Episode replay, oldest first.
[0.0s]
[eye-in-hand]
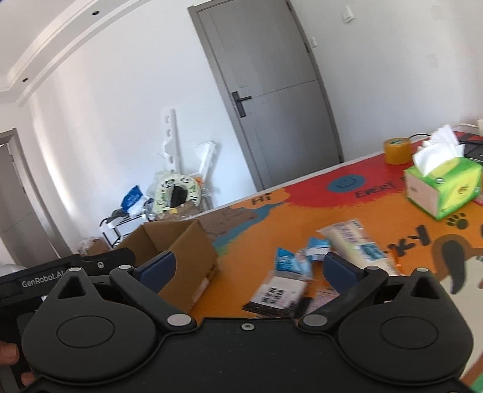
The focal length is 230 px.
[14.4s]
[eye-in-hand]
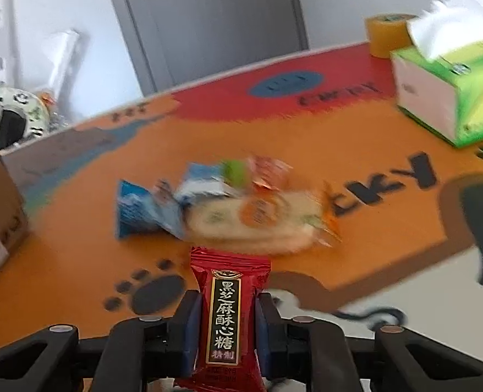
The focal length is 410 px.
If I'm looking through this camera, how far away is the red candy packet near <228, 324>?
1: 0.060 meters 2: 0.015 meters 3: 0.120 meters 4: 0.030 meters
3
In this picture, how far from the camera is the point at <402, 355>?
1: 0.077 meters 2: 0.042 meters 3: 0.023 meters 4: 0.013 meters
1
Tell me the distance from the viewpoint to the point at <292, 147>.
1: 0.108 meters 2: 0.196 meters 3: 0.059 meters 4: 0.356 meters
4
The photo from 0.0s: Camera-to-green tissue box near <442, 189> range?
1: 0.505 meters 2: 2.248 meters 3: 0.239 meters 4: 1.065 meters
3
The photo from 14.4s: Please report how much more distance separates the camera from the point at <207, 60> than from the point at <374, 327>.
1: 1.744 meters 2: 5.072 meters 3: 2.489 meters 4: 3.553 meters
1
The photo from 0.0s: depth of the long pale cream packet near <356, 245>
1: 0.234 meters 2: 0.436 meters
1
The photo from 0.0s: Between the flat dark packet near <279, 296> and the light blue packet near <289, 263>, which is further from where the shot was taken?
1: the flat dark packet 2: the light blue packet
2
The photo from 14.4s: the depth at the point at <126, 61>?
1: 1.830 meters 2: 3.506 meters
1
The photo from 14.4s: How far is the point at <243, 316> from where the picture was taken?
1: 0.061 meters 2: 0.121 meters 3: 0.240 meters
2
